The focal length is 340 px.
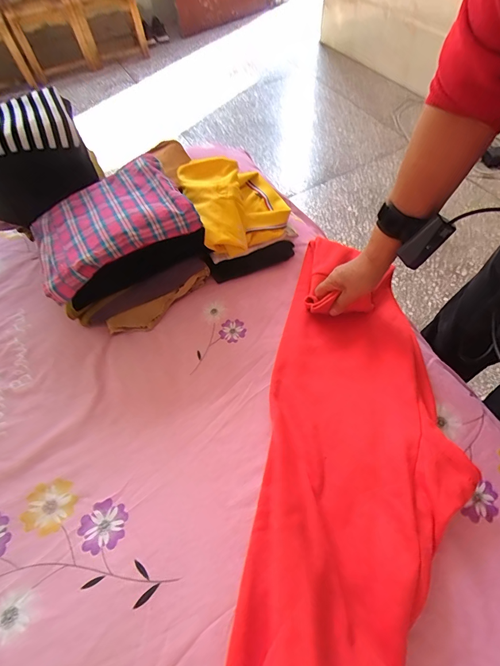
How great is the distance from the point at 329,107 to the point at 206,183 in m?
1.594

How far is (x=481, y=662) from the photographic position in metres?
0.365

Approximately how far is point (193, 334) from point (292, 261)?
0.240 meters

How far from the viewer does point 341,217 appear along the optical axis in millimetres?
1437

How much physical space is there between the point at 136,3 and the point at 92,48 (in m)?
0.511

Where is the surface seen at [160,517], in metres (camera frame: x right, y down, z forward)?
(-0.118, 0.245, 0.449)

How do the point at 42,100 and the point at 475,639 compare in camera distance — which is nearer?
the point at 475,639

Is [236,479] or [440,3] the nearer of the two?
[236,479]

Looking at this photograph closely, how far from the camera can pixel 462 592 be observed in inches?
15.61

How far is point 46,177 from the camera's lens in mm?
624

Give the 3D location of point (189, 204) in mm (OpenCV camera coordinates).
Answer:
(-94, -203, 531)

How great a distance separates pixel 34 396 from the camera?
54.0 cm

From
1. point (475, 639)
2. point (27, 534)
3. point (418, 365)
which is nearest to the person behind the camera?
point (475, 639)

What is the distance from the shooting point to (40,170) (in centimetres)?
59.6

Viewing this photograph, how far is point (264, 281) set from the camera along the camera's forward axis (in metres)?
0.640

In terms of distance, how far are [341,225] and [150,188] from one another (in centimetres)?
103.9

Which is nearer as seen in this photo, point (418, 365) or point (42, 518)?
point (42, 518)

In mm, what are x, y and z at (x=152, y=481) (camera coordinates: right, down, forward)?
(-137, 209, 474)

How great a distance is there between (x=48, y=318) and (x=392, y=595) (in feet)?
2.155

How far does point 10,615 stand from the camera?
0.394 metres

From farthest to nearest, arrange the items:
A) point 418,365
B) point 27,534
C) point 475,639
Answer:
point 418,365 > point 27,534 > point 475,639

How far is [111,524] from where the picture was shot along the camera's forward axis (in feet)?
1.463

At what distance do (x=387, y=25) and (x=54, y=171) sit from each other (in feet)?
6.670
